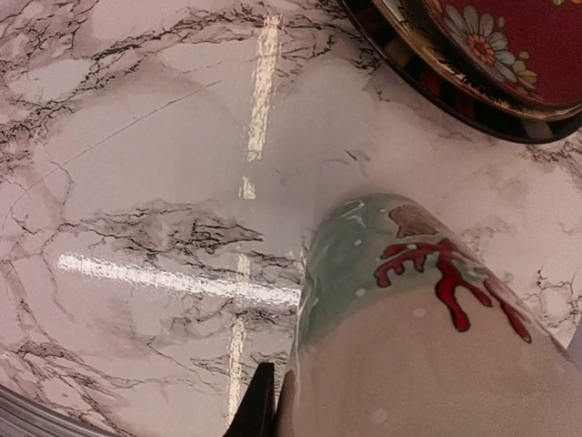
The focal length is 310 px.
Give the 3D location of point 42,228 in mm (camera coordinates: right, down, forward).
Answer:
(-163, 9, 169)

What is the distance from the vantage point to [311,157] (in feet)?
0.53

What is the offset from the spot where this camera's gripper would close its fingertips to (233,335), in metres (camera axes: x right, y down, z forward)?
(-0.032, 0.022, 0.091)

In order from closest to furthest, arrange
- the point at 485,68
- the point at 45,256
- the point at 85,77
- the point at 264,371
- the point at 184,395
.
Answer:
the point at 264,371, the point at 485,68, the point at 85,77, the point at 45,256, the point at 184,395

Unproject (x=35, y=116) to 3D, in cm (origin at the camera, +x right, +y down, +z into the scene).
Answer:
(-16.0, -6.4, 15.2)

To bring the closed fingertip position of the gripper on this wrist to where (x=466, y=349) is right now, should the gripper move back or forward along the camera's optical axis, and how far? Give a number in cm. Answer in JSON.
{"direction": "back", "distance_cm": 3.6}

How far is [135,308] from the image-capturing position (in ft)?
0.59

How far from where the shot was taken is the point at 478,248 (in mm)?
172

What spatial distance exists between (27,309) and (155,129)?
0.18 meters

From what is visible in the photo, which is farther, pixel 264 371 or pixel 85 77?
pixel 85 77

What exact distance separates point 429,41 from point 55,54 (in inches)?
8.42

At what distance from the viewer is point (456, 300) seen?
0.07m

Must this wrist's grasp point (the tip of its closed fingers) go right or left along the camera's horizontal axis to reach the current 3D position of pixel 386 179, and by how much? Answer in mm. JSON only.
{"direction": "right", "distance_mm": 55}

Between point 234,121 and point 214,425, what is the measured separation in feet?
0.72

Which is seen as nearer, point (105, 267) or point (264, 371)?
point (264, 371)

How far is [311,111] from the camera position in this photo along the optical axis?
0.15 meters

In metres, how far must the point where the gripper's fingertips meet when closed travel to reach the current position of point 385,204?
0.10

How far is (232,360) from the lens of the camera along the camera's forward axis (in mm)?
189

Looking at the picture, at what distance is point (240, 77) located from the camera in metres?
0.15

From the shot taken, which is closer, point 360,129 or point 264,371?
point 264,371

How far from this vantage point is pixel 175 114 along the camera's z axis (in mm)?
154

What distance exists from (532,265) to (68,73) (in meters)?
0.34

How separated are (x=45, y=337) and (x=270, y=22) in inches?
10.85

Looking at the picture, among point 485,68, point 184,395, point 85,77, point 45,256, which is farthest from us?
point 184,395

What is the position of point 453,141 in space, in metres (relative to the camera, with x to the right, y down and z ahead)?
(0.096, -0.042, 0.157)

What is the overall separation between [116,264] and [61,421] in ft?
0.72

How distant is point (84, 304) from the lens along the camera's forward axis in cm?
18.1
